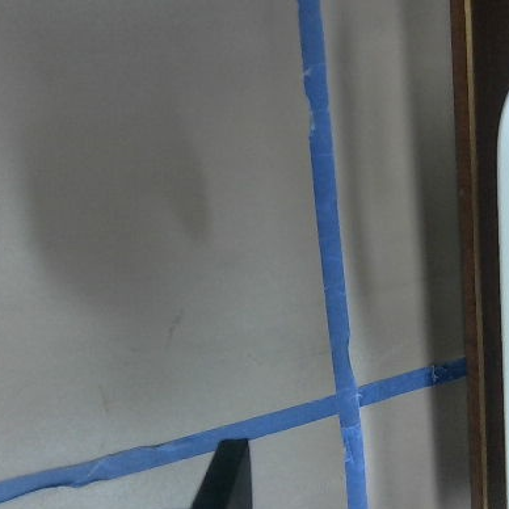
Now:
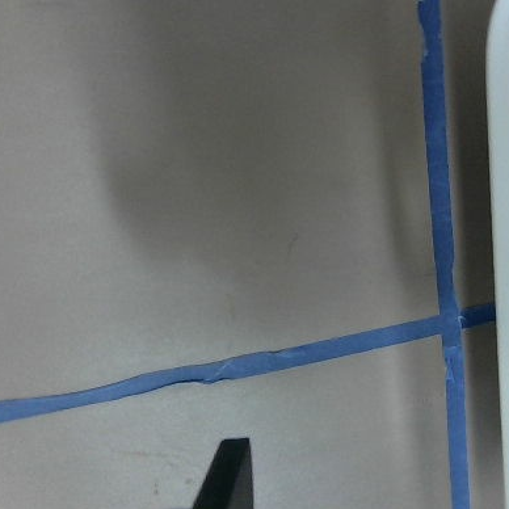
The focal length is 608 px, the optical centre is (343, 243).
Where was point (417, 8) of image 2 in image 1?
[304, 82]
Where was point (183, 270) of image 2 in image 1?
[47, 363]
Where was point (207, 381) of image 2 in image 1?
[78, 483]
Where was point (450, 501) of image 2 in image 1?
out of view
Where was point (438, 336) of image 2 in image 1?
[336, 416]
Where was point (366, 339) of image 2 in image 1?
[258, 425]
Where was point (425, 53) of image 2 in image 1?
[313, 126]
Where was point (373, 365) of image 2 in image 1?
[266, 452]
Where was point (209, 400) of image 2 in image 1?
[80, 505]
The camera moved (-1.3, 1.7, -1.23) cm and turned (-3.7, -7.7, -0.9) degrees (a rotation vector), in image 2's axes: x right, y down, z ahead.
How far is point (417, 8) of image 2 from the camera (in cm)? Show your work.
Same point in image 1: (304, 82)
Lens distortion: small
Corrected for the turn = (304, 82) rotated by (3.7, 7.7, 0.9) degrees = (389, 39)
Shift in y = 39 − 8 = 31 px
Pixels from centre = 39 − 243 = -204 px
Depth = (focal length × move down − pixels from centre × move ahead) ÷ shift = (608 × 1.7 − (-204) × (-1.23)) ÷ 31 = (1033.6 − 250.92) ÷ 31 = 782.68 ÷ 31 = 25.2 cm
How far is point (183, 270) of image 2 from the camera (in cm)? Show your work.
Same point in image 1: (47, 363)
Lens distortion: small
Corrected for the turn = (47, 363) rotated by (3.7, 7.7, 0.9) degrees = (143, 314)
Shift in y = 314 − 270 = 44 px
Pixels from centre = 314 − 243 = 71 px
Depth = (focal length × move down − pixels from centre × move ahead) ÷ shift = (608 × 1.7 − 71 × (-1.23)) ÷ 44 = (1033.6 − (-87.33)) ÷ 44 = 1120.93 ÷ 44 = 25.5 cm
